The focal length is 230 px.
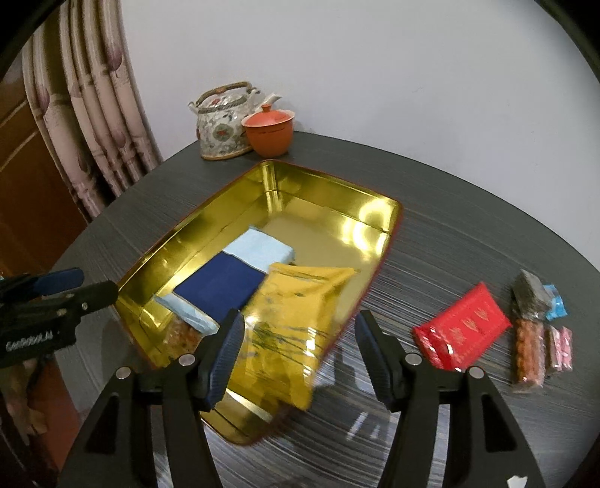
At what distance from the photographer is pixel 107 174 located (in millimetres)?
647

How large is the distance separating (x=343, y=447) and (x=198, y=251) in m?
0.230

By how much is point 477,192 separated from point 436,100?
0.549ft

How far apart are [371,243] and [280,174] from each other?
0.448 ft

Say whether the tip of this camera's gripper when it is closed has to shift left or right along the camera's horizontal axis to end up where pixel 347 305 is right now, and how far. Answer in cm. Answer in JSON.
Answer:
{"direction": "right", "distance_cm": 4.1}

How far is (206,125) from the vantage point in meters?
0.342

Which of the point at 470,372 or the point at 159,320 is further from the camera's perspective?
the point at 159,320

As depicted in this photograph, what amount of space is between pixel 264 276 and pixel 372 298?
3.80 inches

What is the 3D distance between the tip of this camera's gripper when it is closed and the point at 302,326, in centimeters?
0.7

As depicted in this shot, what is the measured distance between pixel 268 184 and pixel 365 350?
244mm

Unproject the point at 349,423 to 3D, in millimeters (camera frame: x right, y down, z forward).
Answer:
(36, 121, 130)

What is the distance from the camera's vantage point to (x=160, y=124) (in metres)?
0.675

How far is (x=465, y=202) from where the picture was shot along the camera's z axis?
0.921 feet

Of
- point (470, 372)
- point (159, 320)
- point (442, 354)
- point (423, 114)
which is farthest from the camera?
point (423, 114)

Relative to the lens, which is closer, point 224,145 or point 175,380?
point 175,380

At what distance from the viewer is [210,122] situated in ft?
1.109

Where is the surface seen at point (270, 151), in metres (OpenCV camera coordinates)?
(-0.047, -0.168, 0.357)

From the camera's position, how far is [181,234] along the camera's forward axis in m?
0.211

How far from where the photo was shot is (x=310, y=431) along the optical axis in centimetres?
12.8

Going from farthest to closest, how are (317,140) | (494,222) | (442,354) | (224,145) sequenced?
1. (317,140)
2. (224,145)
3. (494,222)
4. (442,354)

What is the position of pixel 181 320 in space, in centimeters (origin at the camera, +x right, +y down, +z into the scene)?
(-9.6, 5.6, 16.8)

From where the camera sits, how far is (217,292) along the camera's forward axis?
163mm

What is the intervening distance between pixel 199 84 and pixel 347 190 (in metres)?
0.557

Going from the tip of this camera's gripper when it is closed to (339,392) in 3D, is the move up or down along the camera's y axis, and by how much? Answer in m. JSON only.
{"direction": "down", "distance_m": 0.066}

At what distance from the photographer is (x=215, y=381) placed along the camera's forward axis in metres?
0.069

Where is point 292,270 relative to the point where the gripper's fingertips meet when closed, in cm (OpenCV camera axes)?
(-0.5, -2.4, 3.2)

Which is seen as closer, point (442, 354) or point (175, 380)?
point (175, 380)
